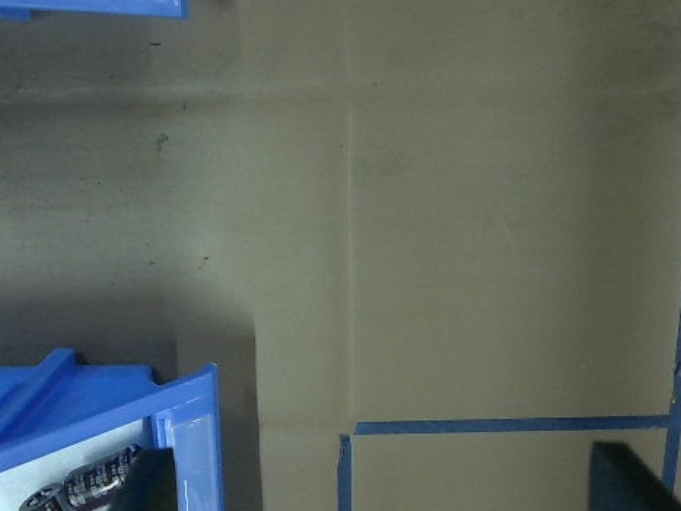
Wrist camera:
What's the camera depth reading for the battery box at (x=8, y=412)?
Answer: 386 millimeters
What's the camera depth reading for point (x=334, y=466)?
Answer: 501 millimeters
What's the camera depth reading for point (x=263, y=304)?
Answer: 466 millimeters
